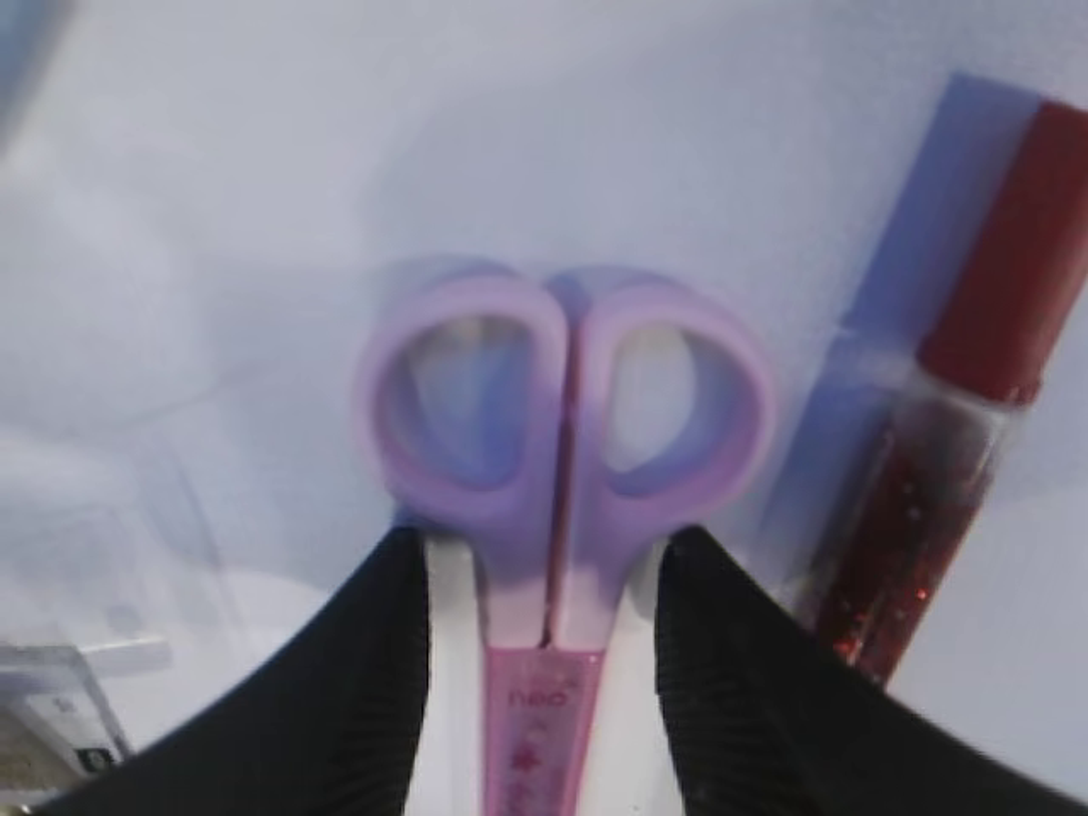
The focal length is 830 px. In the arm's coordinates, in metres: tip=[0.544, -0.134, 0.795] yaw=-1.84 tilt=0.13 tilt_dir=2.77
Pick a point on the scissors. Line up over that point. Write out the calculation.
Scissors: pixel (553, 427)
Going straight down, the gripper lands at: (539, 550)
Offset right in the picture ≈ 0.002 m
Offset up in the picture ≈ 0.024 m
Picture right, in the arm's axes = (cos(yaw), sin(yaw)) = (cos(-1.84), sin(-1.84)) = (-0.266, -0.964)
Picture up, in the arm's axes = (-sin(yaw), cos(yaw)) = (0.964, -0.266)
Move = offset right · picture right + offset up · picture up = 0.002 · (-0.266, -0.964) + 0.024 · (0.964, -0.266) = (0.023, -0.008) m
Target = tip + move = (0.544, -0.134) + (0.023, -0.008) = (0.567, -0.142) m
Distance to move = √(0.023² + (-0.008)²) = 0.024 m
Lined up before moving (within 0.02 m)? 0.024 ≥ 0.02, so no
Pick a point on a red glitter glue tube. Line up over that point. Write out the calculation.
Red glitter glue tube: pixel (952, 461)
Going straight down, the gripper lands at: (539, 550)
Offset right in the picture ≈ 0.049 m
Offset up in the picture ≈ 0.024 m
Picture right, in the arm's axes = (cos(yaw), sin(yaw)) = (cos(-1.84), sin(-1.84)) = (-0.266, -0.964)
Picture up, in the arm's axes = (-sin(yaw), cos(yaw)) = (0.964, -0.266)
Move = offset right · picture right + offset up · picture up = 0.049 · (-0.266, -0.964) + 0.024 · (0.964, -0.266) = (0.010, -0.054) m
Target = tip + move = (0.544, -0.134) + (0.010, -0.054) = (0.554, -0.188) m
Distance to move = √(0.010² + (-0.054)²) = 0.055 m
Lined up before moving (within 0.02 m)? 0.055 ≥ 0.02, so no
